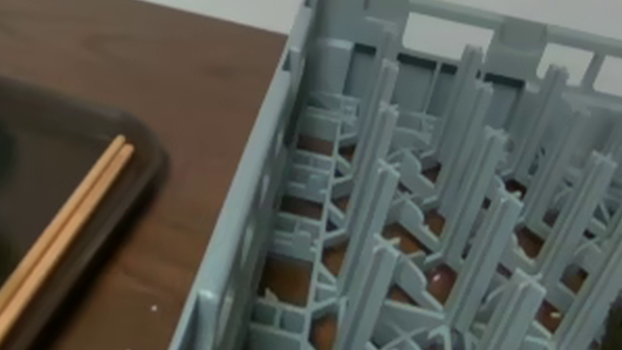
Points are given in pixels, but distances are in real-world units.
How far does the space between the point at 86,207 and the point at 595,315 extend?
0.251m

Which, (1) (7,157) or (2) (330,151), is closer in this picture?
(1) (7,157)

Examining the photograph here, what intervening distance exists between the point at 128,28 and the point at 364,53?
211 millimetres

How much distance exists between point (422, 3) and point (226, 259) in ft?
0.998

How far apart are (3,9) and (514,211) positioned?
451 mm

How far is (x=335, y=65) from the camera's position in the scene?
19.01 inches

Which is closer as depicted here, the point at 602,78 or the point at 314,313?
the point at 314,313

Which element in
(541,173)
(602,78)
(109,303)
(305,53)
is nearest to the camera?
(109,303)

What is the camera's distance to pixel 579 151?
1.609 ft

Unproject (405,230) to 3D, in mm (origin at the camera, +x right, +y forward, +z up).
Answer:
(54, 402, -31)

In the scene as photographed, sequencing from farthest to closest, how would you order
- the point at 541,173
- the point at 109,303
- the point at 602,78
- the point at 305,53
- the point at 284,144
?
the point at 602,78, the point at 541,173, the point at 305,53, the point at 284,144, the point at 109,303

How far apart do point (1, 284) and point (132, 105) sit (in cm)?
18.3

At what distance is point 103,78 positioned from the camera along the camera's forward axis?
1.575ft

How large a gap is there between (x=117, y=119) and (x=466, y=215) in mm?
219

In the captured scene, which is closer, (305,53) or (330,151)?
(305,53)

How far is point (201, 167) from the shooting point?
41.5 centimetres

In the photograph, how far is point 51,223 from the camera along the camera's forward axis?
344mm

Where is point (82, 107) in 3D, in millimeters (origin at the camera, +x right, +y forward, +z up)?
(-149, 427, 44)

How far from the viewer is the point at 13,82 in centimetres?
43.4

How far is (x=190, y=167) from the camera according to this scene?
41.3cm

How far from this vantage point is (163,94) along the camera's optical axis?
478 millimetres

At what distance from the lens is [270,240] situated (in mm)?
357

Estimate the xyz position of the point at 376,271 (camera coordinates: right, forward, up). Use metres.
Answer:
(0.023, 0.253, -0.035)
